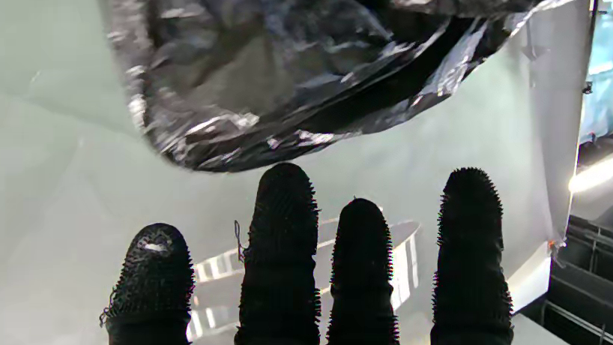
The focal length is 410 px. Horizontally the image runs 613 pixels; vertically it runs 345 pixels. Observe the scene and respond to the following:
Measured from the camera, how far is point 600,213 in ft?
13.108

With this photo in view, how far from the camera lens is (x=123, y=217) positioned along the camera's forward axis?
55.3 centimetres

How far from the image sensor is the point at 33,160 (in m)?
0.487

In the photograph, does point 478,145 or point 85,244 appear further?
point 478,145

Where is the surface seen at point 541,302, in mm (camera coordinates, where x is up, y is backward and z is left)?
(-992, -2911, -1789)

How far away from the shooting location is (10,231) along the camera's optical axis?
489 millimetres

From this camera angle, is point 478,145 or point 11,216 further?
point 478,145

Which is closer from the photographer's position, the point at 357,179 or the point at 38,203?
the point at 38,203

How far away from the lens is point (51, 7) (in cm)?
47.1

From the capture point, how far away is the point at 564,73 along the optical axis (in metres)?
1.196

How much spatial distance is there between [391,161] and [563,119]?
85.7cm

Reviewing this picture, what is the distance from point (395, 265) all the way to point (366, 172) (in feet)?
0.680

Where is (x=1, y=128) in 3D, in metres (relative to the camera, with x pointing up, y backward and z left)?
(0.046, -0.467, 0.316)

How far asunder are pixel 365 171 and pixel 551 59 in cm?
81.2

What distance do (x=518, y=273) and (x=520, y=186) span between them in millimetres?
299

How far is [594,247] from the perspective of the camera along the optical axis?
356.3cm

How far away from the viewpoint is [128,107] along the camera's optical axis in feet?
1.742

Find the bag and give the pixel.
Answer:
(305, 31)
